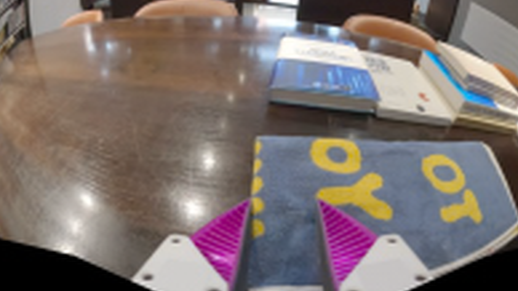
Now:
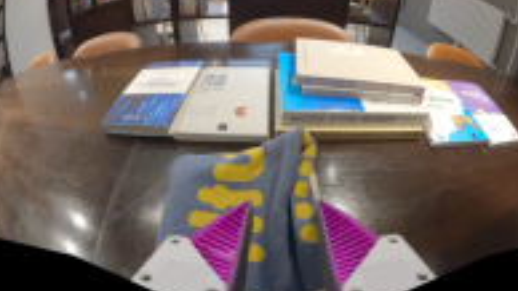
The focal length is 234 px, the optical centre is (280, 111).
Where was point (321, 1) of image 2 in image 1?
[387, 7]
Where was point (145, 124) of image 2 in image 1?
[351, 95]
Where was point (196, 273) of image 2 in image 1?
on the gripper
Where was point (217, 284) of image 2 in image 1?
on the gripper
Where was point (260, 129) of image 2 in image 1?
[446, 114]
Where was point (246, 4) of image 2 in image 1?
out of view
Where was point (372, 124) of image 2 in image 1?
[498, 119]
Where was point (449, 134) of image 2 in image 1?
out of view
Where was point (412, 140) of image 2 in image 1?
[511, 135]
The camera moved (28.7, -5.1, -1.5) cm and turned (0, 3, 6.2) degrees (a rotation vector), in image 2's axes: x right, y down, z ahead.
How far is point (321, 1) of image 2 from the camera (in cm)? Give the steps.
In image 1: (387, 7)
Lens distortion: too large to triangulate
Depth by eye ≈ 129.3 cm
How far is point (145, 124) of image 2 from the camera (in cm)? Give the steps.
In image 1: (351, 95)
Lens distortion: too large to triangulate
Depth by eye ≈ 32.3 cm
